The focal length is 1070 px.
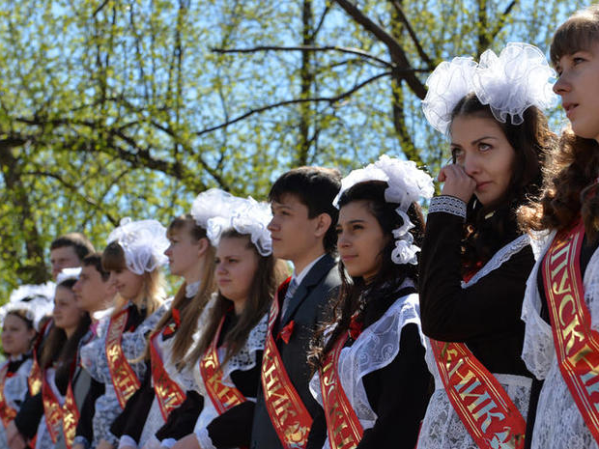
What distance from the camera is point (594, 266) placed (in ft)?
7.38

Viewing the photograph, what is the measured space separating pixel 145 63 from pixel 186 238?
5973mm

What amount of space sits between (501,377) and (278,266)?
2.24m

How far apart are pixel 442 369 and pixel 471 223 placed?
1.46 feet

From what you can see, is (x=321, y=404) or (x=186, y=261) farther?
(x=186, y=261)

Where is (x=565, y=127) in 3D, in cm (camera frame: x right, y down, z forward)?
(68, -25, 272)

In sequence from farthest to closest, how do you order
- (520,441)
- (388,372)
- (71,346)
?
(71,346), (388,372), (520,441)

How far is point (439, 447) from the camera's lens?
2.79 metres

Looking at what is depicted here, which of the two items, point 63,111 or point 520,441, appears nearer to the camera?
point 520,441

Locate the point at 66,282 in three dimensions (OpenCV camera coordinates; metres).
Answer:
(-1.52, 0.38, 6.99)

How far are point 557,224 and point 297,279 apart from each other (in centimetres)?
194

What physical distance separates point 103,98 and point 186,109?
952 millimetres

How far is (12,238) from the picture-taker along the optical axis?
39.4 feet

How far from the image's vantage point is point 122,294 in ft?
20.2

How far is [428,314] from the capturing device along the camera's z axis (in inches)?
107

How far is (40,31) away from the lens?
481 inches

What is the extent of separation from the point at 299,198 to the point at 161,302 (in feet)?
6.19

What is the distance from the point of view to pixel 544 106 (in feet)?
10.1

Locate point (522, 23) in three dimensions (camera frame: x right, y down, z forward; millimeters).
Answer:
(1958, -1767, 9377)

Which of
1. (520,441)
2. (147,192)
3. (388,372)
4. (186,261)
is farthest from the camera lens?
(147,192)

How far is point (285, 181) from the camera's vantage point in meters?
4.49

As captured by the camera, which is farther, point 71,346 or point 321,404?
point 71,346

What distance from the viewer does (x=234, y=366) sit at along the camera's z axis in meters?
4.61
